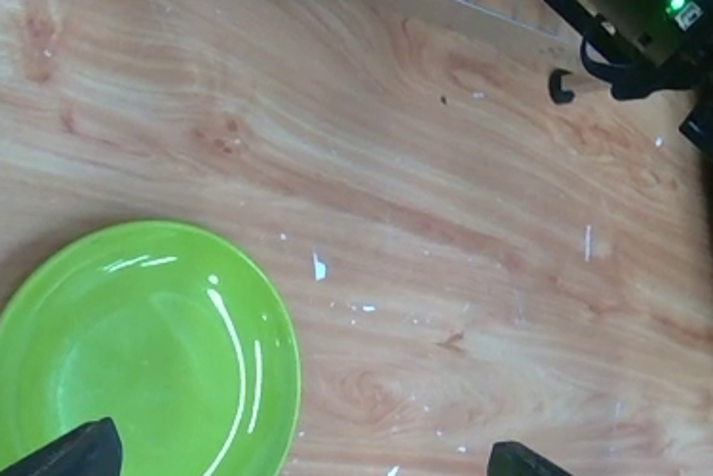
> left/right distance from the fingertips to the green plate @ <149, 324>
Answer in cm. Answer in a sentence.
The arm's lateral step to align the jaws with the green plate is 6.8 centimeters to the left.
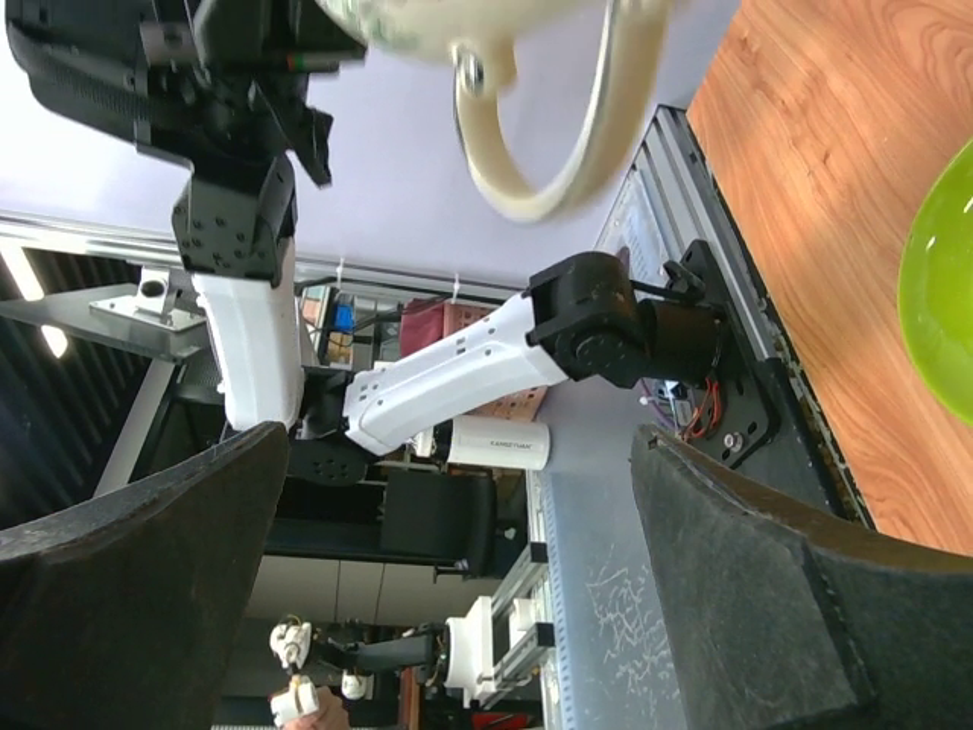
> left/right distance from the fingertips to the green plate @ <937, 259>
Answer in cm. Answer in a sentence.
The arm's lateral step to align the jaws with the green plate is 22.1 centimeters to the right.
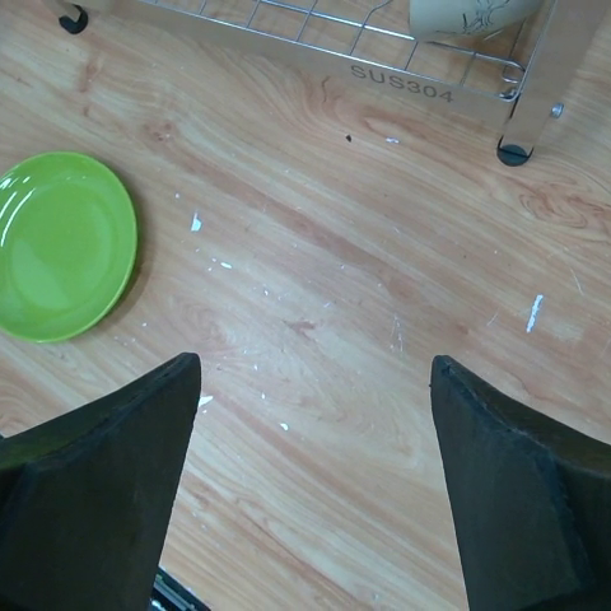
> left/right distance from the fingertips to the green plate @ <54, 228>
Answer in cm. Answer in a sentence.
The arm's lateral step to align the jaws with the green plate is 22.0 centimeters to the left.
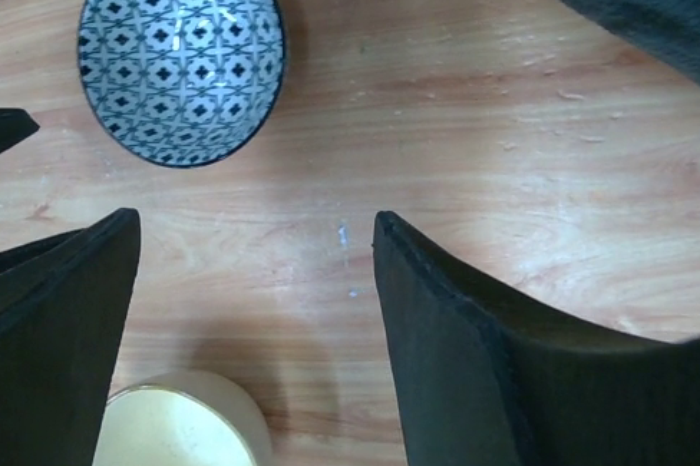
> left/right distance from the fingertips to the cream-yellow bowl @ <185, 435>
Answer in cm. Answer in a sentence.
The arm's lateral step to align the jaws with the cream-yellow bowl @ <185, 435> is 4.2 centimeters to the left.
